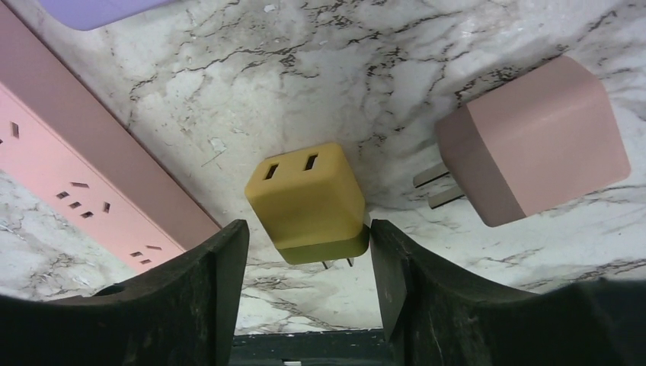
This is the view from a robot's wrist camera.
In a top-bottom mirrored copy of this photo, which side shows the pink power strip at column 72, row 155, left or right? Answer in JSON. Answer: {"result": "left"}
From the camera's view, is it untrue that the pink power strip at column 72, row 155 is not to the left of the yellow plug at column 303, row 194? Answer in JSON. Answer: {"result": "yes"}
